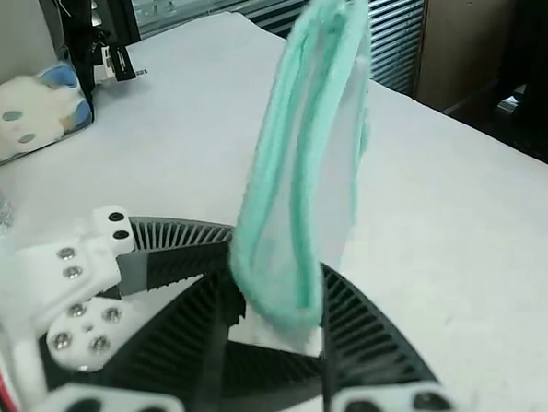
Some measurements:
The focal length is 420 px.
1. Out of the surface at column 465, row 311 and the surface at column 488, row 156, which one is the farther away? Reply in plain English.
The surface at column 488, row 156, I'd say.
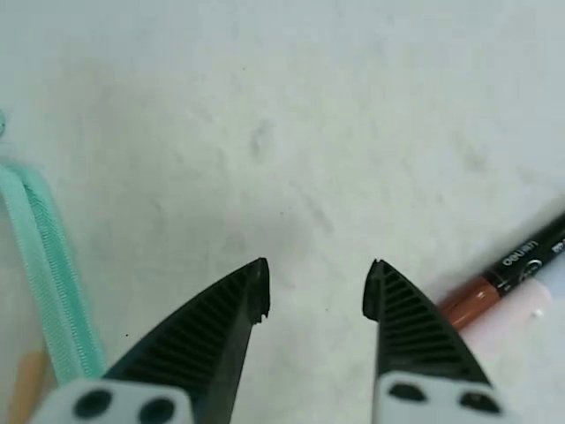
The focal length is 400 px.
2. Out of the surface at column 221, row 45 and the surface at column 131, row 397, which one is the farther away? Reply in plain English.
The surface at column 221, row 45, I'd say.
